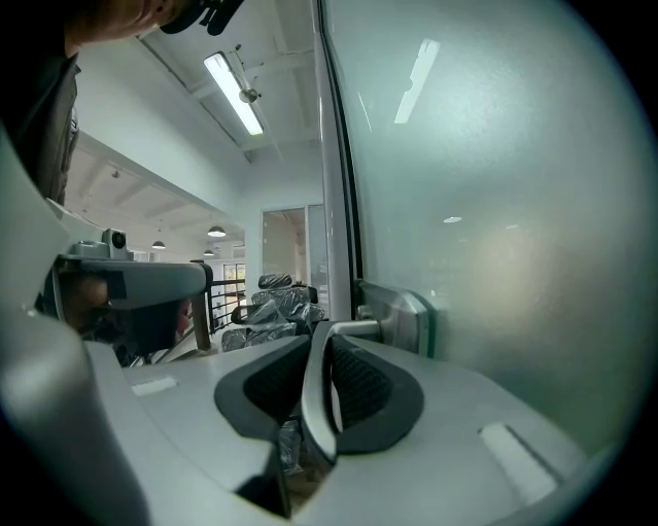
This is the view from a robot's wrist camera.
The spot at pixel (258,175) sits 305.1 cm from the camera.
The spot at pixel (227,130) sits 202.1 cm from the camera.
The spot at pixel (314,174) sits 305.7 cm from the camera.
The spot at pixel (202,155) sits 173.8 cm from the camera.
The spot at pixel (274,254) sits 330.0 cm from the camera.
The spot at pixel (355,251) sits 26.1 cm from the camera.
